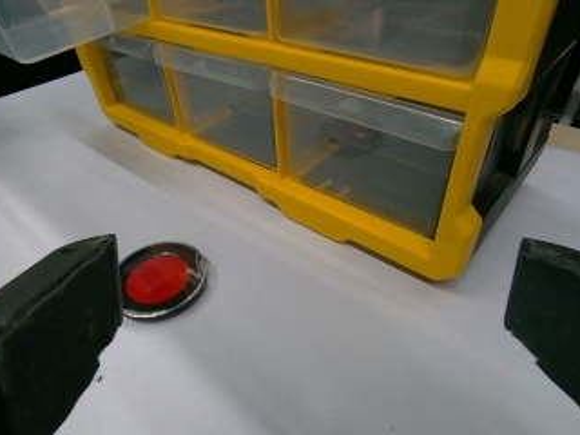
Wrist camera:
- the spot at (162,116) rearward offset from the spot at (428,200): 15.1 centimeters
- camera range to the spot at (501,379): 19.4 centimeters
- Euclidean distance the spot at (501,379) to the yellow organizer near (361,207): 12.2 centimeters
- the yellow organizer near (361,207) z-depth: 26.2 centimeters
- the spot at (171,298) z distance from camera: 23.3 centimeters
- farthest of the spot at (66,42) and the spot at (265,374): The spot at (66,42)
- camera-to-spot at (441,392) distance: 19.1 centimeters
